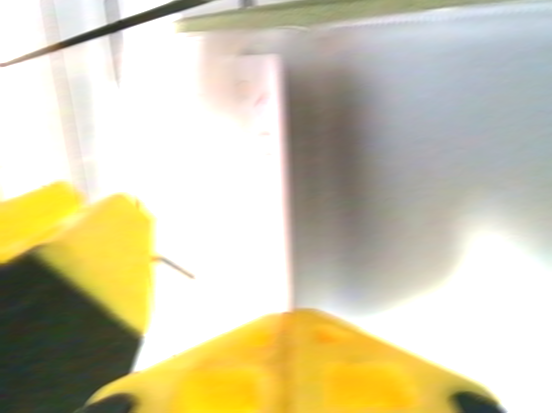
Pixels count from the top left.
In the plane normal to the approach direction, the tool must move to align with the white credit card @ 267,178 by 4 millimetres left and 17 millimetres up.
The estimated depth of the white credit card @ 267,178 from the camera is 112 millimetres.
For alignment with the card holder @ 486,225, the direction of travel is right.
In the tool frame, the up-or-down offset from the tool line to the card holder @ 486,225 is 22 millimetres up.
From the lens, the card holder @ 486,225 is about 87 millimetres away.
